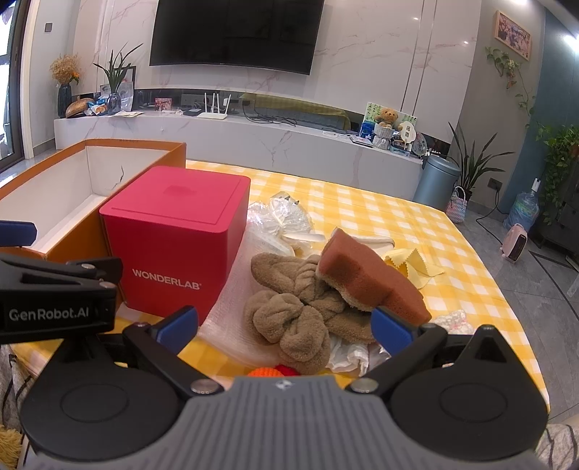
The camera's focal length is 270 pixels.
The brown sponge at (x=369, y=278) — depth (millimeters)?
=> 221 mm
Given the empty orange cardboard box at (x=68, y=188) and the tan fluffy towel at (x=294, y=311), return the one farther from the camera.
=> the empty orange cardboard box
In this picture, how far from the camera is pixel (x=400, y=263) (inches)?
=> 13.0 in
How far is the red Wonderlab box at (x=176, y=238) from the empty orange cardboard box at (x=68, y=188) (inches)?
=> 13.5 in
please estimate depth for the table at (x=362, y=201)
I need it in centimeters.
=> 55.9 cm
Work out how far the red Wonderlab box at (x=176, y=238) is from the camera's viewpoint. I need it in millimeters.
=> 198 mm
